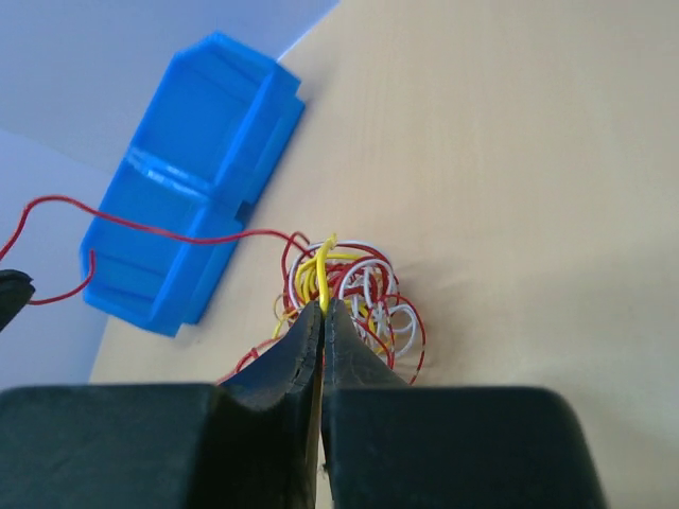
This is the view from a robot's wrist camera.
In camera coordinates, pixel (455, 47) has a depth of 12.0 inches.
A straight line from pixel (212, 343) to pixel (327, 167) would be 8.2 inches long.
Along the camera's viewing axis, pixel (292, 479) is 2.4 inches out.
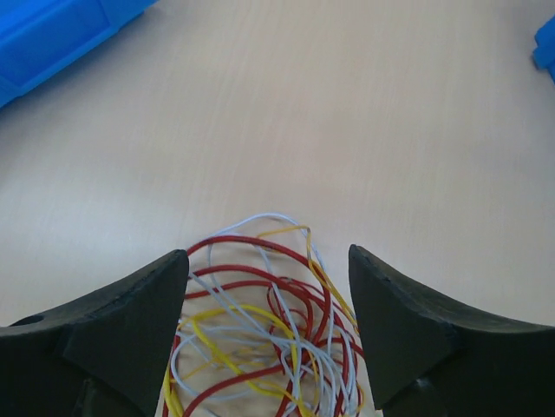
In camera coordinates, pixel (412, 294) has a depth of 3.6 inches.
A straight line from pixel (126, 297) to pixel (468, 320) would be 3.3 inches long.
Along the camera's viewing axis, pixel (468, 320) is 2.8 inches out.
